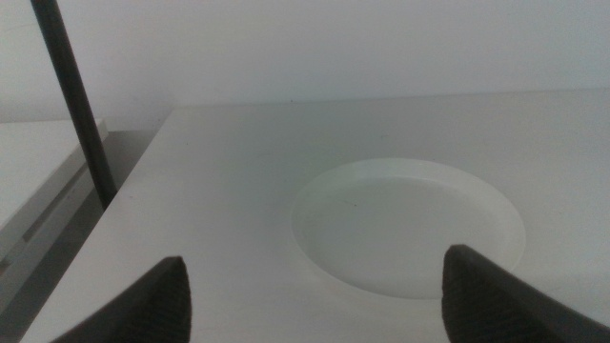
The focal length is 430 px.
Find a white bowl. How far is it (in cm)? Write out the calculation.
Location: (408, 226)
Opposite edges: (293, 228), (524, 228)
Span in pixels = 524 - 293 = 231 px
True span ≈ 18.8 cm
Distance = focal length × true span / span in pixels = 430 × 18.8 / 231 = 35.0 cm
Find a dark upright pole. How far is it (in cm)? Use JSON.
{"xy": [73, 100], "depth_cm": 38.9}
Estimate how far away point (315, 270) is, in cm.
32.7
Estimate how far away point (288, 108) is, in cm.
63.4
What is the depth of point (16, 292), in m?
0.42
